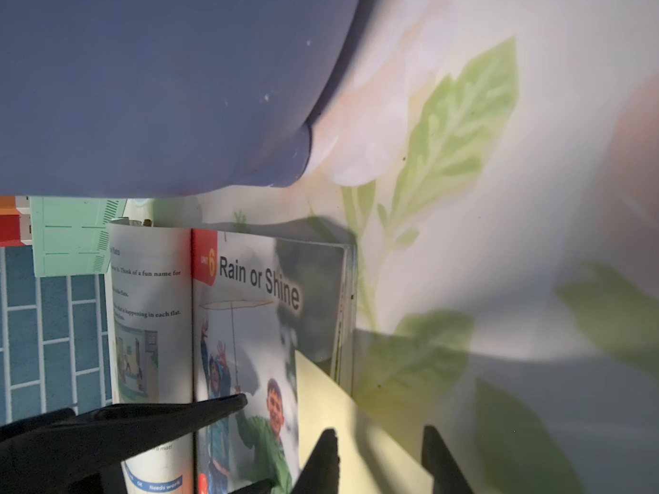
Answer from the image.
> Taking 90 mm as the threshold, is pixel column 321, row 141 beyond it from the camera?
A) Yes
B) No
A) Yes
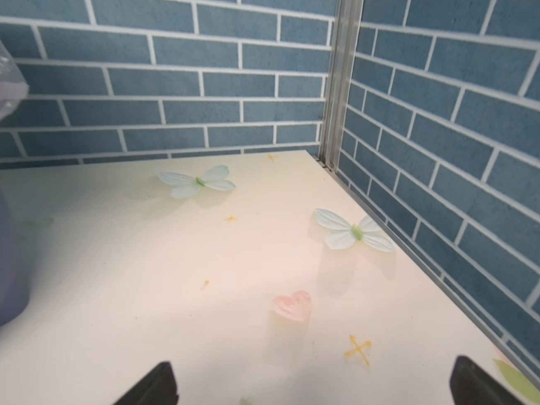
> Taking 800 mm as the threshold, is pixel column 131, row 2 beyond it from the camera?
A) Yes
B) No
B) No
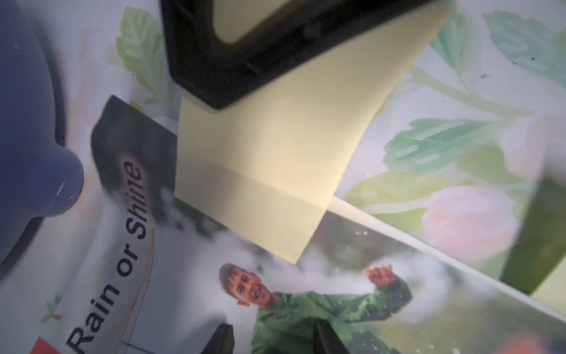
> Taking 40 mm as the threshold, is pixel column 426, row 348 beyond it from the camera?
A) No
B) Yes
B) Yes
